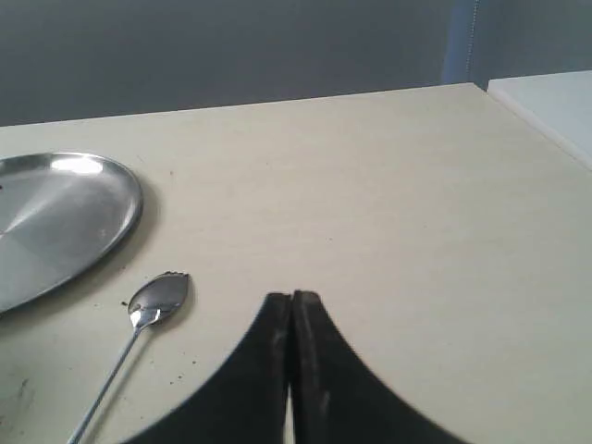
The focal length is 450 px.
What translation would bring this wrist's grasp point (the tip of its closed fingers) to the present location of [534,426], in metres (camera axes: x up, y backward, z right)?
(-0.098, -0.147, 0.140)

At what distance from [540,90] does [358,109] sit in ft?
0.849

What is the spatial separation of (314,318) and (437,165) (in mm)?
448

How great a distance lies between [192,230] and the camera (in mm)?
429

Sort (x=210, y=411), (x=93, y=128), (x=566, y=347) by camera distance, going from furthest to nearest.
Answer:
(x=93, y=128) → (x=566, y=347) → (x=210, y=411)

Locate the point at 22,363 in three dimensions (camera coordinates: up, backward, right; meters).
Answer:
(-0.110, -0.315, -0.186)

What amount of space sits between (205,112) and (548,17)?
751 mm

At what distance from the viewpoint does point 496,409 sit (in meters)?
0.277

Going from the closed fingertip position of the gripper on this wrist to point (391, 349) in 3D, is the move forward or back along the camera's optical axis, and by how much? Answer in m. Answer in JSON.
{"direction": "forward", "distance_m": 0.194}

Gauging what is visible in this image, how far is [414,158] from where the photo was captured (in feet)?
1.731

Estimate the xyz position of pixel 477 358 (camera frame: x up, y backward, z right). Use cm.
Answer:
(-10.4, -30.6, 12.2)

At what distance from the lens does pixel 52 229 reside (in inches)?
17.14

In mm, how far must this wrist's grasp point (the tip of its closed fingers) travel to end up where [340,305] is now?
235

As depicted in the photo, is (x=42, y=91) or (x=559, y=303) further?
(x=42, y=91)

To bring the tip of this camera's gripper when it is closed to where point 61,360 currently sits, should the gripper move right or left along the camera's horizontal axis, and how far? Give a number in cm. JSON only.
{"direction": "left", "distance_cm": 15.9}

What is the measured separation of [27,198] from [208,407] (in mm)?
493

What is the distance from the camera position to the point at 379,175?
500mm

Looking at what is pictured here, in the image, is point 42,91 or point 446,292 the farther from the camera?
point 42,91

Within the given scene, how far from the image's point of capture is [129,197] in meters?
0.461

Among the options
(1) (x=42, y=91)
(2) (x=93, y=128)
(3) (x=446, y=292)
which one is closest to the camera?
(3) (x=446, y=292)

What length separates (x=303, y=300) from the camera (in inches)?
4.35

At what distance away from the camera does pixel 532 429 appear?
0.266 metres

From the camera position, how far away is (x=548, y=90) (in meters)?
0.650

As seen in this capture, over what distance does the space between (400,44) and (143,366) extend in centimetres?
85.0

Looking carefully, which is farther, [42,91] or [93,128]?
[42,91]

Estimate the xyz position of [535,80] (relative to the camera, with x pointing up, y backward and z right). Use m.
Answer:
(0.180, -0.680, 0.355)

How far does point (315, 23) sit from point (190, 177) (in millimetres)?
539
